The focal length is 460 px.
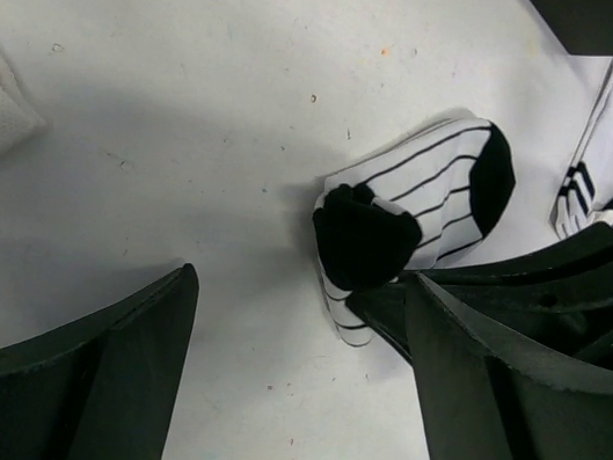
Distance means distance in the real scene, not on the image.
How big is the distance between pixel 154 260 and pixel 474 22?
0.647ft

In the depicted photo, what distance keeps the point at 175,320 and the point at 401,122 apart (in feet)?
0.461

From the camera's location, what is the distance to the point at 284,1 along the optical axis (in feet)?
0.499

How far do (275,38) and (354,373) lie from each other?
0.574ft

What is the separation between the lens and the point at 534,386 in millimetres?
61

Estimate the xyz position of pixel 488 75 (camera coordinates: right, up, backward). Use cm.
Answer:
(10.3, 8.8, -25.3)

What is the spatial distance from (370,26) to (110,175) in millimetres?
117

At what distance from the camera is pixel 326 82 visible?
17.5 centimetres

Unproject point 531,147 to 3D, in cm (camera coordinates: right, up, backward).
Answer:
(16.1, 5.9, -31.9)

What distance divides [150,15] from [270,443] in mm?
187

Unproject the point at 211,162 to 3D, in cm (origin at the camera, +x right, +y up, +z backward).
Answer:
(-3.2, 2.2, -15.2)

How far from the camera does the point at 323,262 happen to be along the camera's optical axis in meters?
0.179

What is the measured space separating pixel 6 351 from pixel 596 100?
450mm

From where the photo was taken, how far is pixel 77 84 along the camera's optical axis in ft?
0.389

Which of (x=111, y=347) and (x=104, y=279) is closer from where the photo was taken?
(x=111, y=347)

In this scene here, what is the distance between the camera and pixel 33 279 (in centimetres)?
12.5

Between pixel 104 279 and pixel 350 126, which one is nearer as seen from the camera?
pixel 104 279

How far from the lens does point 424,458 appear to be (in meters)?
0.350

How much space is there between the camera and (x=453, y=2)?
0.213 metres

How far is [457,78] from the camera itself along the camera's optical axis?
233 millimetres

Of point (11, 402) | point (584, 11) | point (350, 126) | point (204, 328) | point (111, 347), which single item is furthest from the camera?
point (584, 11)

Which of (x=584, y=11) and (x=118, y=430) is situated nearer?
(x=118, y=430)

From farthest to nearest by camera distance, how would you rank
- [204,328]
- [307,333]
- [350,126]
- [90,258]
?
1. [307,333]
2. [350,126]
3. [204,328]
4. [90,258]
